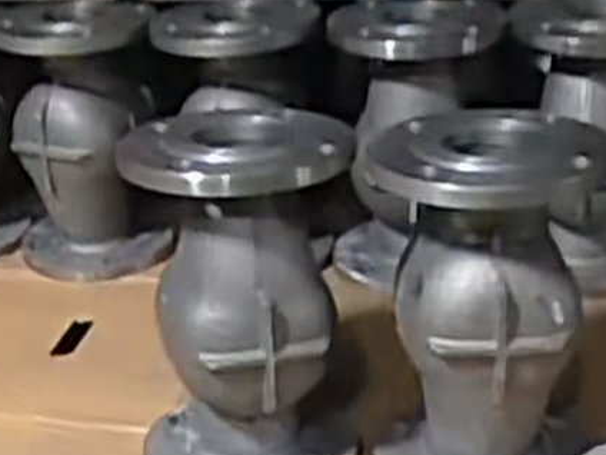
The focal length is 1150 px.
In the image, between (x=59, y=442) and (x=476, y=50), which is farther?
(x=476, y=50)

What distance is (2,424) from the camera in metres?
1.00

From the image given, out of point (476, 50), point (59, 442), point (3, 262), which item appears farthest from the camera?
point (3, 262)

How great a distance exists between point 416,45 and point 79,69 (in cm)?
33.7

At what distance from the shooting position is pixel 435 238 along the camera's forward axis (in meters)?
0.86

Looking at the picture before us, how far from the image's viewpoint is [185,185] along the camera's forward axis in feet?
2.57

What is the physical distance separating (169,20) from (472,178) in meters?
0.49

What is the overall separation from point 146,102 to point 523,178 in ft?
1.84

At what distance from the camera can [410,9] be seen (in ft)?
3.94

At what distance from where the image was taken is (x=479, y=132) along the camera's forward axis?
88.3cm

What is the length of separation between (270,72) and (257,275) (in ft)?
1.27

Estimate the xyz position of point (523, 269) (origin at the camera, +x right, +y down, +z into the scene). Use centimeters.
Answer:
(15.5, 3.0, 81.0)

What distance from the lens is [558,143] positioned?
2.754ft

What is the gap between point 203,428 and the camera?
3.114 ft

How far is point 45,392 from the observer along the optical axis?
107.6 cm

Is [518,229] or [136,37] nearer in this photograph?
[518,229]

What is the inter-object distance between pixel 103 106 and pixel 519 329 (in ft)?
1.89

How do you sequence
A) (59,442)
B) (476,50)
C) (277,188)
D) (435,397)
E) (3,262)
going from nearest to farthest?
(277,188)
(435,397)
(59,442)
(476,50)
(3,262)

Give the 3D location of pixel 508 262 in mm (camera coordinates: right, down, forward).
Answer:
(143, 25, 803)

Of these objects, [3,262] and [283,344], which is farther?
[3,262]

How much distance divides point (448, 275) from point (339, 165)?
0.11m

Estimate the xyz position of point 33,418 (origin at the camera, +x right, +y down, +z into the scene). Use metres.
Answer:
(-0.239, 0.169, 1.001)

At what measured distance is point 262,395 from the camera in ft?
2.75
